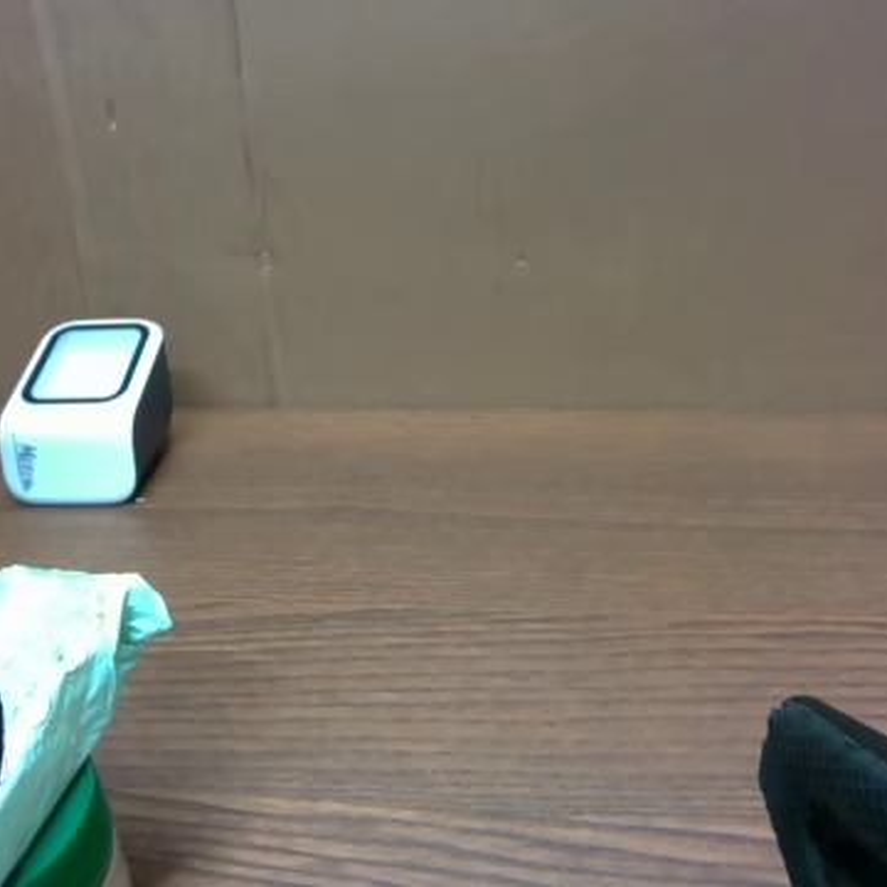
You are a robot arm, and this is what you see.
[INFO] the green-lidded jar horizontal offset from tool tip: 81 millimetres left.
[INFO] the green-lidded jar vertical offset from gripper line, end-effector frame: 104 millimetres down.
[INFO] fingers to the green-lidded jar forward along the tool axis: 69 millimetres.
